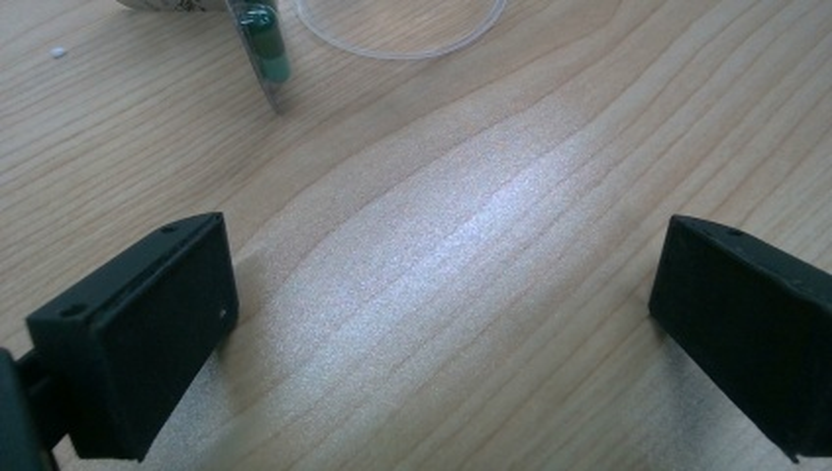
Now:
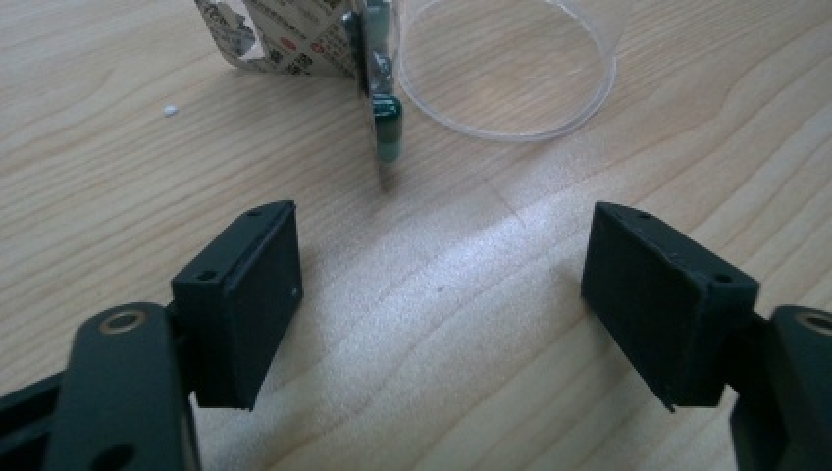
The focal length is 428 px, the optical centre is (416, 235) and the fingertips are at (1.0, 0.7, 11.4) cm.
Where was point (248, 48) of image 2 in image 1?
out of view
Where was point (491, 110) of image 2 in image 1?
[388, 32]
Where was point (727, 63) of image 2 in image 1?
out of view
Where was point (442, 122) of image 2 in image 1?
[339, 46]
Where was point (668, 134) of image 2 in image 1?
[561, 43]
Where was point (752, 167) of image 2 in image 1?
[641, 68]
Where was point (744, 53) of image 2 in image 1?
out of view
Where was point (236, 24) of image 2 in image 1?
out of view
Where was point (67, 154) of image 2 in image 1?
out of view
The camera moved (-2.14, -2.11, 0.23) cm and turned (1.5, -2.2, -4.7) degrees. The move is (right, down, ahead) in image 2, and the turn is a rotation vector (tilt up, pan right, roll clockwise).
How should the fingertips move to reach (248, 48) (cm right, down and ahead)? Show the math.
Match in image 1: out of view, so can't triangulate
Depth by eye ≈ 12.8 cm
Right of the camera = (x - centre x) · depth / focal length = (248 - 416) · 12.8 / 428 = -5.0 cm
Down from the camera = (y - centre y) · depth / focal length = (48 - 235) · 12.8 / 428 = -5.6 cm
Offset = (right, down, depth) - fingertips = (-5.0, -5.6, 12.8) - (1.0, 0.7, 11.4) = (-6.0, -6.3, 1.4) cm
Would closing now pinch that exact spot? no
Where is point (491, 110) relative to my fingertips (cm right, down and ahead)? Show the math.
Match in image 1: (388, 32)
Lens distortion: small
Without the rotation = (388, 32) rotated by (-1.5, 2.2, 4.7) degrees = (421, 45)
Parallax in x = 421 - 491 = -70 px
Pixels from centre = 421 - 416 = 5 px
Depth = (focal length · move right - pixels from centre · move ahead) / parallax = (428 · (-2.14) - 5 · 0.23) / (-70) = (-915.92 - 1.15) / (-70) = -917.07 / (-70) = 13.1 cm
Right of the camera = (x - centre x) · depth / focal length = (491 - 416) · 13.1 / 428 = 2.3 cm
Down from the camera = (y - centre y) · depth / focal length = (110 - 235) · 13.1 / 428 = -3.8 cm
Offset = (right, down, depth) - fingertips = (2.3, -3.8, 13.1) - (1.0, 0.7, 11.4) = (1.3, -4.5, 1.7) cm
Would closing now pinch that exact spot? no
